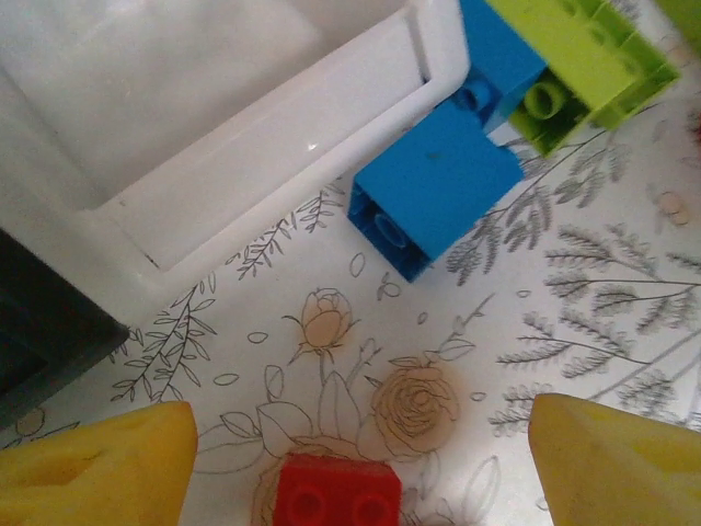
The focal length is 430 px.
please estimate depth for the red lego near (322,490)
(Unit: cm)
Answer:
Estimated at 10.6 centimetres.
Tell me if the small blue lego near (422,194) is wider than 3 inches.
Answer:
no
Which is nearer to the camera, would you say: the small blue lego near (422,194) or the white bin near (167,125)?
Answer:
The small blue lego is nearer the lens.
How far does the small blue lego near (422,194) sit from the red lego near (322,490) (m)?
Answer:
The distance is about 0.080 metres.
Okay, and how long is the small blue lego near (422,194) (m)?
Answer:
0.048 metres or so.
